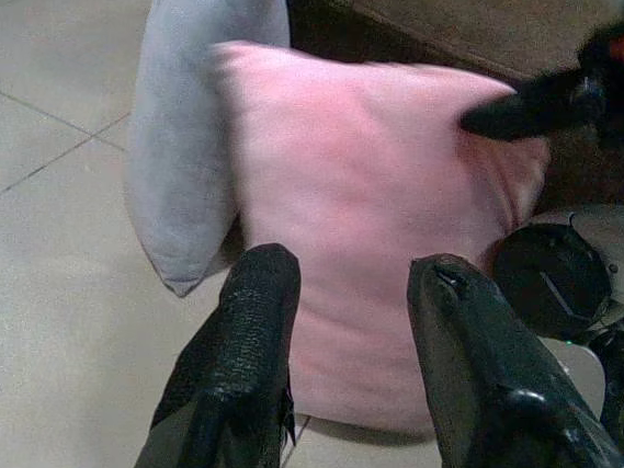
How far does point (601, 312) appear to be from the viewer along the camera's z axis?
322 millimetres

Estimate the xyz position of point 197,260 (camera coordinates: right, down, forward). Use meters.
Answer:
(-0.152, 0.035, 0.606)

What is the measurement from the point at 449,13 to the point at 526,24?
6.6 centimetres

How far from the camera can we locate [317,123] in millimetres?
401

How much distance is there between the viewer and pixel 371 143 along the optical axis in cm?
38.3

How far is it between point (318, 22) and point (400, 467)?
498 millimetres

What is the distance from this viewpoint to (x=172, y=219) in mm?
575

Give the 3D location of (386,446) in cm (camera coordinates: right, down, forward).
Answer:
(8.6, 24.4, 51.4)

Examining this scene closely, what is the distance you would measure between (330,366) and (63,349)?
34.5cm

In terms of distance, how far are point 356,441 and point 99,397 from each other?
0.305 m

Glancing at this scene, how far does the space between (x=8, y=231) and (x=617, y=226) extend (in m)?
0.766

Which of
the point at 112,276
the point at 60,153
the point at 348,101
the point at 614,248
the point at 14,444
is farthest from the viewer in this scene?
the point at 60,153

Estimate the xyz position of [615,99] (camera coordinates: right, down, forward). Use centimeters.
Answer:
(16.9, -7.5, 24.7)

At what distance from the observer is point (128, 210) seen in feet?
2.249

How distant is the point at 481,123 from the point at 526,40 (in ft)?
0.356

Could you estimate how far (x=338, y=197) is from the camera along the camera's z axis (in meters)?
0.403

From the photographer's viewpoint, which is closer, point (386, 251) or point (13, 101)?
point (386, 251)

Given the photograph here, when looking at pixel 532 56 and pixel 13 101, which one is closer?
pixel 532 56

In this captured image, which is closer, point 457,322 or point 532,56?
point 457,322

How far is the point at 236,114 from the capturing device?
0.482 metres

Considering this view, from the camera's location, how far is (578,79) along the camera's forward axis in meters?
0.248

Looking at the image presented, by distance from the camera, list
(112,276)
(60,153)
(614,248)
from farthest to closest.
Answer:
(60,153), (112,276), (614,248)

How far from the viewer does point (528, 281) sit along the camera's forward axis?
0.351 meters
